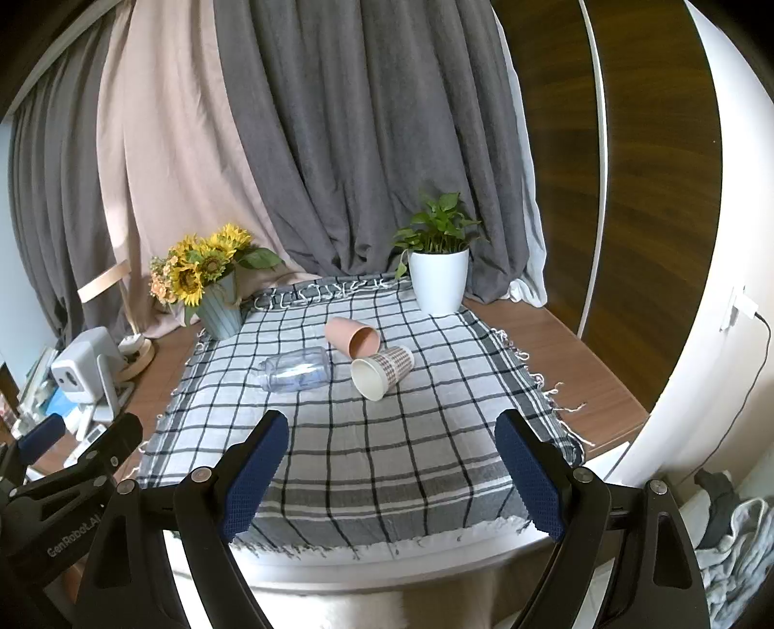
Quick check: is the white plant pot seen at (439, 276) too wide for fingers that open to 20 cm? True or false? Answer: False
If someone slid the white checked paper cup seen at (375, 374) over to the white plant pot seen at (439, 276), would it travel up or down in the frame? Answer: Up
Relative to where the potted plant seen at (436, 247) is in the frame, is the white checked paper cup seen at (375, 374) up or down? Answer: Down
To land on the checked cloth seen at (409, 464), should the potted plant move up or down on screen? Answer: Down
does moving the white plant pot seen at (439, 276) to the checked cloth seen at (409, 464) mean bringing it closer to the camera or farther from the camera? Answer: Closer
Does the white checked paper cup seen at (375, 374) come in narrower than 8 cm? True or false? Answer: True
